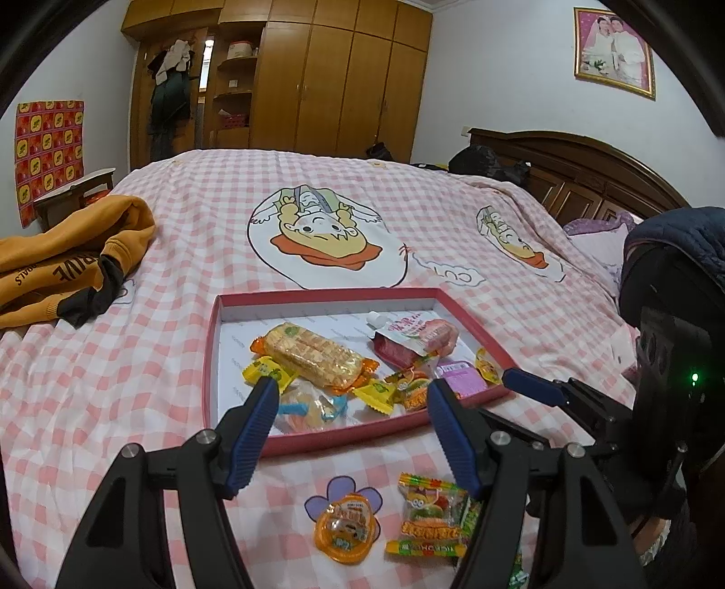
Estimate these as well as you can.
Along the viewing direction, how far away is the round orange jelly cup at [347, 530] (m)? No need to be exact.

That's 0.12 metres.

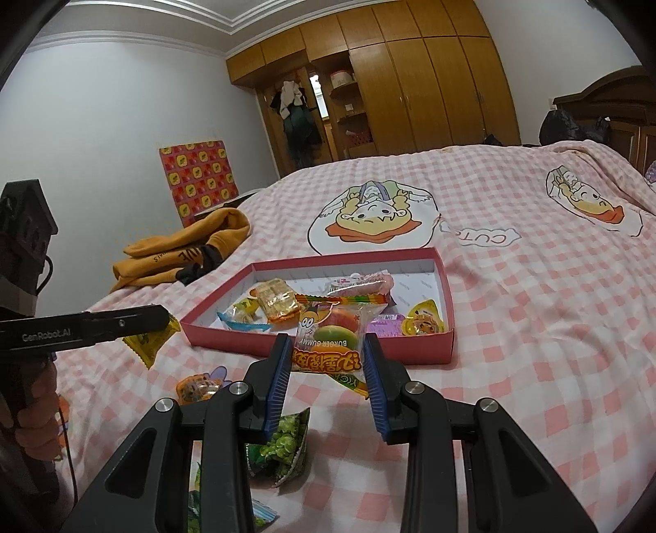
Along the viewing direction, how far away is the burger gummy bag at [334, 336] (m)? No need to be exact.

That's 0.12 metres.

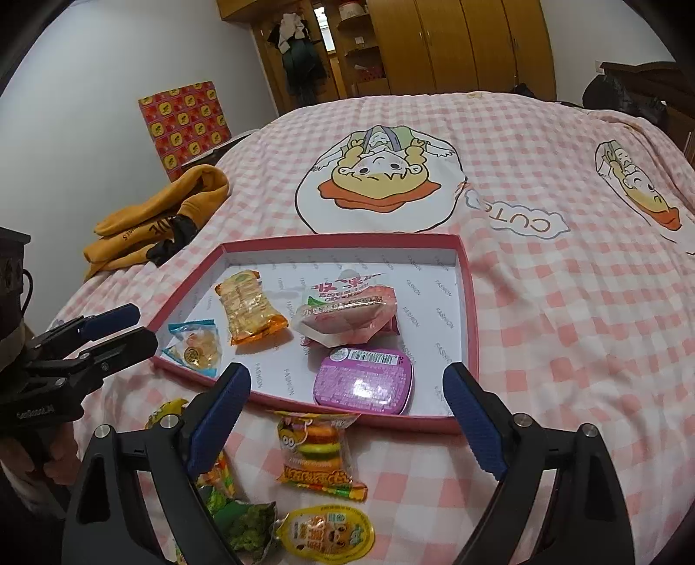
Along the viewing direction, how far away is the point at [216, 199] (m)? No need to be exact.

That's 0.46 metres.

